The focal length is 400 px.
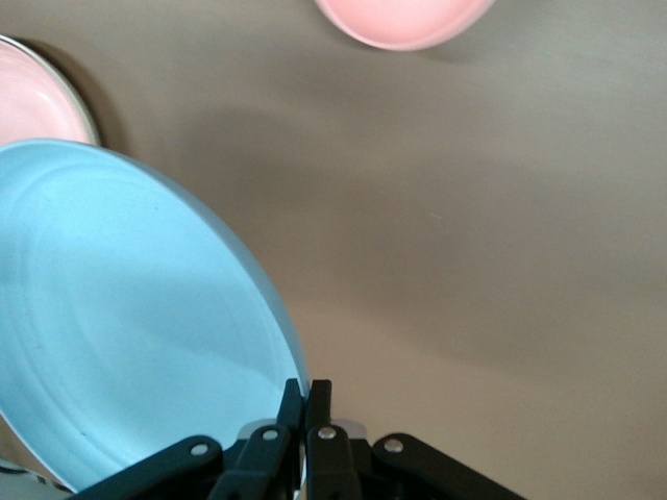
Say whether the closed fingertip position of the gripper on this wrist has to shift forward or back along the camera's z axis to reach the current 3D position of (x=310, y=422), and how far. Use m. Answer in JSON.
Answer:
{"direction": "back", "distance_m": 0.037}

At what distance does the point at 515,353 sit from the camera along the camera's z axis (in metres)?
0.418

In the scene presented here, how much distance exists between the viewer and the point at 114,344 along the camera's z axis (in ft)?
0.658

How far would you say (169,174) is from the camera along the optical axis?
43.2 cm

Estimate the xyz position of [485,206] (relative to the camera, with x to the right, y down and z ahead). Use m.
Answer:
(0.134, -0.040, 0.361)

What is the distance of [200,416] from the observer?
20.0 centimetres

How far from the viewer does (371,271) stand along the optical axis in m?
0.420

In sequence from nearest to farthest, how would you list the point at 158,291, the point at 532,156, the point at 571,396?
the point at 158,291 < the point at 532,156 < the point at 571,396

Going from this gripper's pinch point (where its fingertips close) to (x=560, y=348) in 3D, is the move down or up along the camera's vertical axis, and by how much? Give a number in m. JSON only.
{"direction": "down", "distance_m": 0.038}

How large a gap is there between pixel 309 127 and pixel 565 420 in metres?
0.414

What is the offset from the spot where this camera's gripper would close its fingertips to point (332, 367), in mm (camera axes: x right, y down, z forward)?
(7, 81, 328)

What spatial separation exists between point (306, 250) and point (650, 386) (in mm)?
370

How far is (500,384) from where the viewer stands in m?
0.440

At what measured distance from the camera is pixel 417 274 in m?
0.407

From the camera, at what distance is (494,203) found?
35.8cm

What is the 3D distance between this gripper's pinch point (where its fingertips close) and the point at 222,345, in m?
0.046

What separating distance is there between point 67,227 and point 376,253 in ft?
0.932

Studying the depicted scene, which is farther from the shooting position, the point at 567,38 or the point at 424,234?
the point at 424,234

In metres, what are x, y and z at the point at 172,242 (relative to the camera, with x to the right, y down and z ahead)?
(-0.066, -0.004, 0.161)

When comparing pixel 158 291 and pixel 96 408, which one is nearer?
pixel 158 291

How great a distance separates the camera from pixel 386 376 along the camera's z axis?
47.7cm

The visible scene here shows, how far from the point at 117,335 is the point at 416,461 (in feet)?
0.528

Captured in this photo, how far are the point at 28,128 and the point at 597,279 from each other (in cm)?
59.4

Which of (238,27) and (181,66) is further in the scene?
(181,66)

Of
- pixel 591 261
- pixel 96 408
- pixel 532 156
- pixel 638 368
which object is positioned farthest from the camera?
pixel 638 368

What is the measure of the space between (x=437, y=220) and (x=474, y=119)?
3.72 inches

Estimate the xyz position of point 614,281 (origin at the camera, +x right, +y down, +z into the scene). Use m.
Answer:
(0.251, 0.027, 0.360)
